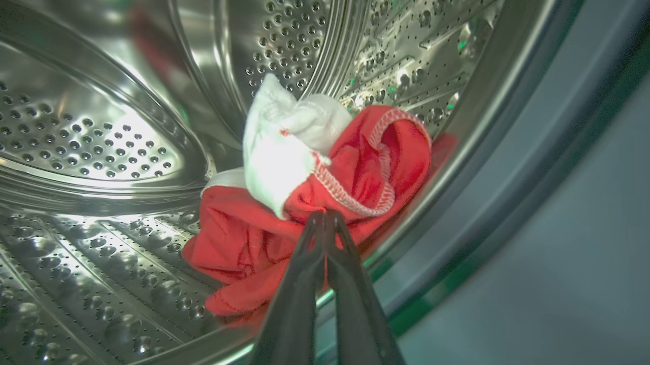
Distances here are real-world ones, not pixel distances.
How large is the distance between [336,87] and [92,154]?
12.72 inches

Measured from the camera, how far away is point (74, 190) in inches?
11.58

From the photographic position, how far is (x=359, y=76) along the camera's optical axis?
31.3 cm

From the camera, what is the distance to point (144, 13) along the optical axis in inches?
8.83

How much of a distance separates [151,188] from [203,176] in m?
0.069

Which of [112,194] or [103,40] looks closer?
[103,40]

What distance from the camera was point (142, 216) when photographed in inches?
12.69

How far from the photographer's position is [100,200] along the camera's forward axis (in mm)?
309

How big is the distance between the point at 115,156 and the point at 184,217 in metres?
0.114

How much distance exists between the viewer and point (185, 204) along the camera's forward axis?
351 millimetres

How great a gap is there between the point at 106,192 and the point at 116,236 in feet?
0.226

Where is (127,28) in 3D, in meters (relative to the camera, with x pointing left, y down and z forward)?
(0.196, -0.166, 0.228)

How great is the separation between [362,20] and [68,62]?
0.321 meters

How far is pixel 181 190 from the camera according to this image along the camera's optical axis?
0.353 meters

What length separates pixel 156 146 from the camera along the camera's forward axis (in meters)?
0.323

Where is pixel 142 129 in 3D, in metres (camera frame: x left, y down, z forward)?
(0.233, -0.085, 0.305)

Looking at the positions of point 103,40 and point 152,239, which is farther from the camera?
point 152,239

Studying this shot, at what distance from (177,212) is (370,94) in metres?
0.301

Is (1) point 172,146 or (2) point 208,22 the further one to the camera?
(1) point 172,146

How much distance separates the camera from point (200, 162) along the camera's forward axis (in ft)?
1.187

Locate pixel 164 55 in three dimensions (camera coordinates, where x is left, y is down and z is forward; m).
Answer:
(0.175, -0.153, 0.257)
